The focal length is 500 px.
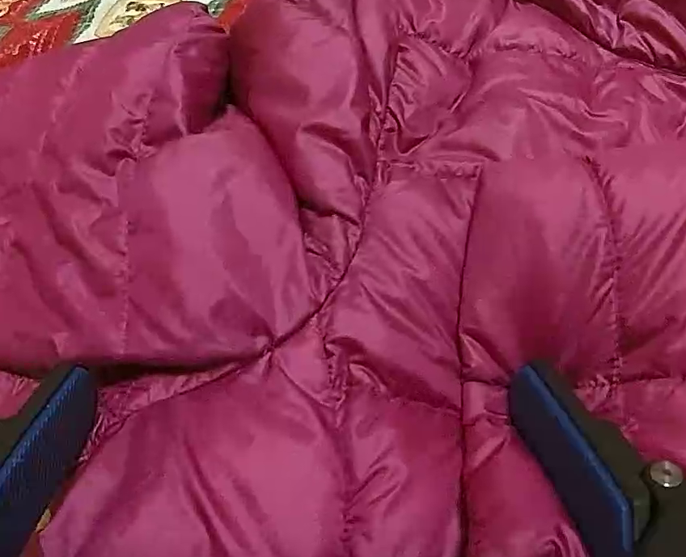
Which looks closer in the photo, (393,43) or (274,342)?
(274,342)

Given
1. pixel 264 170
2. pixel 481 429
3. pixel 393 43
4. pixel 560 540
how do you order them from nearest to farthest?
pixel 560 540
pixel 481 429
pixel 264 170
pixel 393 43

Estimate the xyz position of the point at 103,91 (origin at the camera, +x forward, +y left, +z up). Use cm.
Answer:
(13.0, 7.2, 5.5)

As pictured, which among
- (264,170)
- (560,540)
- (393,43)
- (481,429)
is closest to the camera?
(560,540)

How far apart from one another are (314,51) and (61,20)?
0.219 meters

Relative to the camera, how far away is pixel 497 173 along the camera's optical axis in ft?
0.418

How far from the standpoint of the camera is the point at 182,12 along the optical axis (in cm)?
14.1

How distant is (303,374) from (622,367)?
0.072 m

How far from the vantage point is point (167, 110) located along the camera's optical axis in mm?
122

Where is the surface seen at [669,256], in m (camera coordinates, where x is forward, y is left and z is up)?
(0.113, -0.088, 0.003)

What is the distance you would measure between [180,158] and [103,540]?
0.291 feet

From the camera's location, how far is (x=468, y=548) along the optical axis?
79 mm

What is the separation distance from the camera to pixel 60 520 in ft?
0.248

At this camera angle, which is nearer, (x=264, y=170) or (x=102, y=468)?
(x=102, y=468)

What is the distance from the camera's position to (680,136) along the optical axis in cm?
14.0

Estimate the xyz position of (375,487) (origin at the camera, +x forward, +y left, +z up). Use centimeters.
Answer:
(8.4, -0.6, -3.8)

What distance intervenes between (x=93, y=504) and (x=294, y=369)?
48 millimetres

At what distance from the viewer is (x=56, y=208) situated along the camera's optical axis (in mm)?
113

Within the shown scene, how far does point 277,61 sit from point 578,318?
10.6cm

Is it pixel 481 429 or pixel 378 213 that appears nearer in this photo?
pixel 481 429

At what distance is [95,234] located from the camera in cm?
10.8

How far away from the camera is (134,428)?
88 mm
